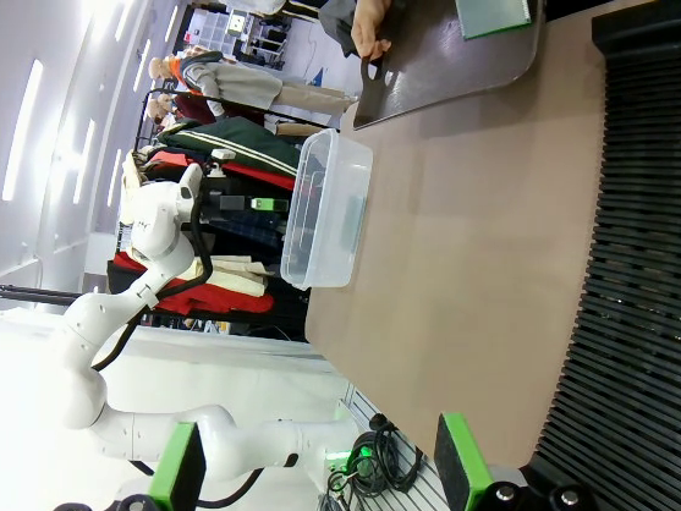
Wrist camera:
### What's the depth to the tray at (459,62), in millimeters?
494 mm

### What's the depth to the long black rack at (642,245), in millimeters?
298 mm

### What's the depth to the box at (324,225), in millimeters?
820 mm

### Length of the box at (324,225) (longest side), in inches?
11.6 in

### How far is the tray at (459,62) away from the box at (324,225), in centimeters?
40.2 cm

